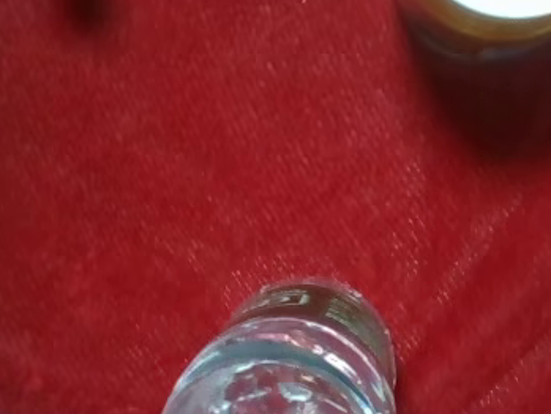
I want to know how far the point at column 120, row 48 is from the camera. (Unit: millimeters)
Looks like 340 millimeters.
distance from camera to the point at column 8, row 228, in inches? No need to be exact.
That's 14 inches.
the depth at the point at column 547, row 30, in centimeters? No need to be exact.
Roughly 25 centimeters from the viewpoint.
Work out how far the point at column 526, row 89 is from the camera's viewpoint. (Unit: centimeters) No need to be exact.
It's 32 centimeters away.
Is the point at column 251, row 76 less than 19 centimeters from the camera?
nope
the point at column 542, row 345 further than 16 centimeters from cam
yep
